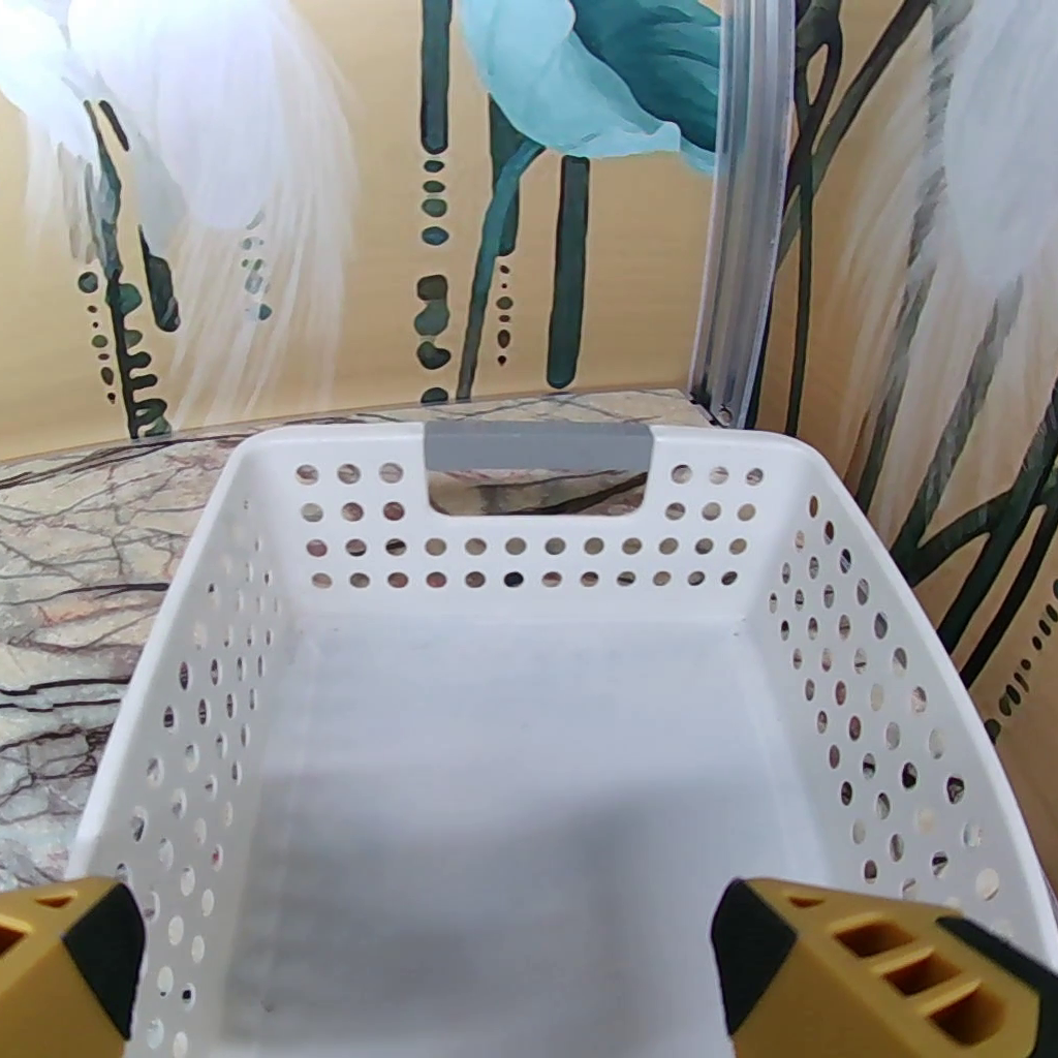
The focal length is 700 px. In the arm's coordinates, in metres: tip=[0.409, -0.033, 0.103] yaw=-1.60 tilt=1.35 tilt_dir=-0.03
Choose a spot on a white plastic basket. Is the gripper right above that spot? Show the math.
White plastic basket: pixel (178, 580)
Where the gripper would land: (449, 1005)
Error right in the picture ≈ -0.071 m
Error up in the picture ≈ 0.091 m
Picture right, in the arm's axes = (cos(yaw), sin(yaw)) = (cos(-1.60), sin(-1.60)) = (-0.029, -1.000)
Picture up, in the arm's axes = (-sin(yaw), cos(yaw)) = (1.000, -0.029)
Move = error right * picture right + error up * picture up = -0.071 * (-0.029, -1.000) + 0.091 * (1.000, -0.029) = (0.093, 0.068) m
New position = tip + move = (0.409, -0.033) + (0.093, 0.068) = (0.502, 0.035) m
Length of the move = sqrt(0.093^2 + 0.068^2) = 0.115 m
Lined up (within 0.02 m)? 0.115 >= 0.02, so no
